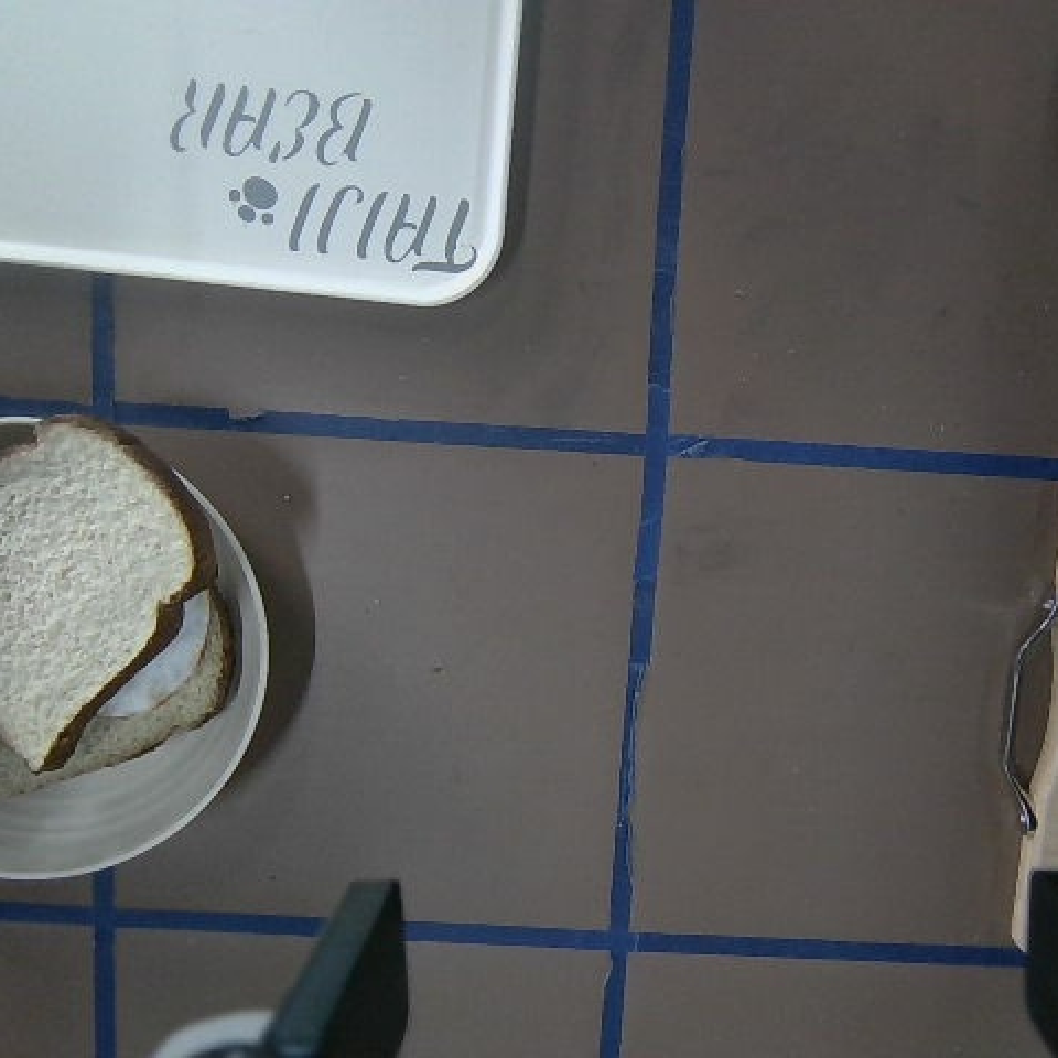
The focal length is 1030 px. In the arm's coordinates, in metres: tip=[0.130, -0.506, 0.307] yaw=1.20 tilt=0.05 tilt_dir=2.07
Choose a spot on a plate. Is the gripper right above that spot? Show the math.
Plate: at (122, 823)
Where the gripper would land: (641, 603)
Error right in the image ≈ -0.238 m
Error up in the image ≈ -0.092 m
Image right, in the arm's axes = (cos(yaw), sin(yaw)) = (cos(1.20), sin(1.20)) = (0.362, 0.932)
Image up, in the arm's axes = (-sin(yaw), cos(yaw)) = (-0.932, 0.362)
Move = error right · image right + error up · image up = -0.238 · (0.362, 0.932) + (-0.092) · (-0.932, 0.362) = (0.000, -0.255) m
Target = tip + move = (0.130, -0.506) + (0.000, -0.255) = (0.130, -0.761) m
Distance to move = √(0.000² + (-0.255)²) = 0.255 m
Lined up (within 0.02 m)? 0.255 ≥ 0.02, so no
